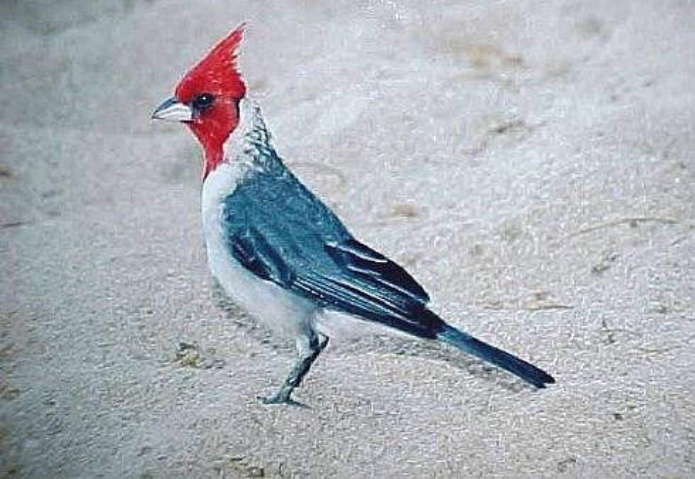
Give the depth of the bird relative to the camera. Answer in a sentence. The depth is 70.7 centimetres.
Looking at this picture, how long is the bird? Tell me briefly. About 17.0 centimetres.
